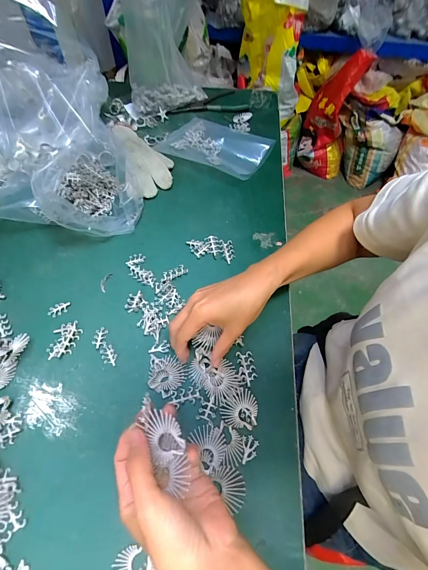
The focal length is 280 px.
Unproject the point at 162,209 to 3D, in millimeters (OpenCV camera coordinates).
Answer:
(-88, -129, 480)

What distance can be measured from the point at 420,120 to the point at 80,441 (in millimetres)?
1832

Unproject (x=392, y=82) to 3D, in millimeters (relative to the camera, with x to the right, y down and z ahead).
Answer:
(953, -1080, 1503)

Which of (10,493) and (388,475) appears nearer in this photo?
(388,475)

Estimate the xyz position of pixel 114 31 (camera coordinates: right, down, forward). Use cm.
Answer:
(-43.0, -109.7, 121.7)

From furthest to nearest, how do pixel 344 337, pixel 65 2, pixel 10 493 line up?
pixel 65 2 → pixel 344 337 → pixel 10 493

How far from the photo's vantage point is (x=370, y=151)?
5.015 feet

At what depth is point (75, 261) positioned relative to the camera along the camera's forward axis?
16.35 inches

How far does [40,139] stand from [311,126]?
1375mm

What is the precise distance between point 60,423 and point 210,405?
0.540 feet

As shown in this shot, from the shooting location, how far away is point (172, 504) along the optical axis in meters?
0.199

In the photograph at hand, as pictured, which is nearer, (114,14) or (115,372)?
(115,372)

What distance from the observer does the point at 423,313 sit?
0.216m

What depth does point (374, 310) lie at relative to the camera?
0.854 ft

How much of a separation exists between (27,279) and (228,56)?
1.543 meters

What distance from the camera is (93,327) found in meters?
0.362

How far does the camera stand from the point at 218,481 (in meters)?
0.280

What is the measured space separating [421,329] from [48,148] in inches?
24.83

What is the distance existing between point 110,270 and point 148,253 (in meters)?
0.061

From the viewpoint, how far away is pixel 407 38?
4.441ft

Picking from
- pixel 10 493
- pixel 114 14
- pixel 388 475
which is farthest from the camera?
pixel 114 14

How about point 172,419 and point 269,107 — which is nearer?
point 172,419

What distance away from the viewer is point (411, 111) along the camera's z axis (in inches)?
57.04
